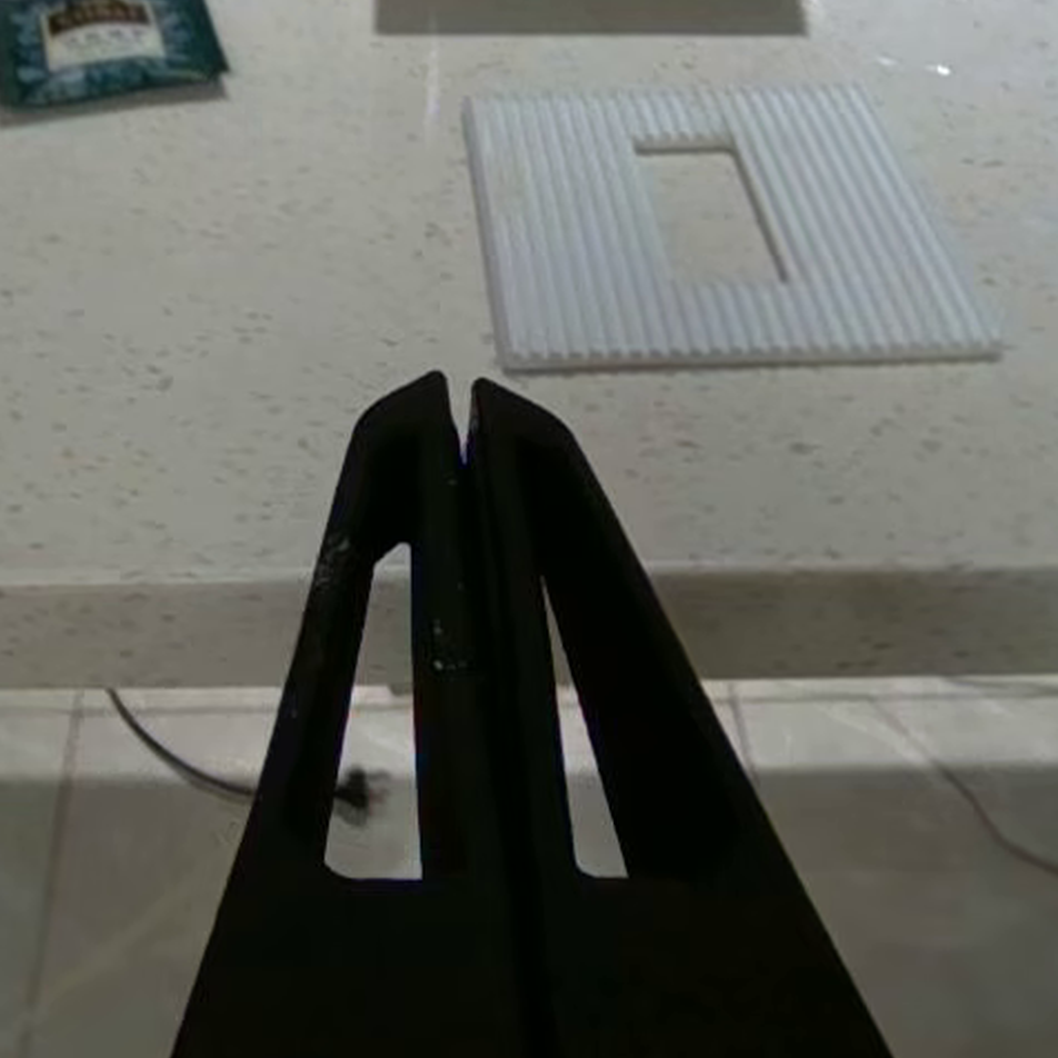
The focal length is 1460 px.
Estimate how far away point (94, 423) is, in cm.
34.0
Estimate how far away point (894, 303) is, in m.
0.37
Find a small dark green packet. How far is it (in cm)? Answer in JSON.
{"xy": [92, 45], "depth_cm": 46.2}
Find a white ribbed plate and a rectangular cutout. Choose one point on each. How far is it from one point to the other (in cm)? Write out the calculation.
White ribbed plate: at (872, 294), depth ≈ 37.2 cm
Rectangular cutout: at (703, 201), depth ≈ 40.7 cm
Offset in the image plane ≈ 4.6 cm
Depth offset = 40.7 - 37.2 = 3.5 cm
Distance = sqrt(offset in the image plane^2 + depth offset^2) = sqrt(4.6^2 + 3.5^2) = 5.8 cm
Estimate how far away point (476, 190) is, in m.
0.41
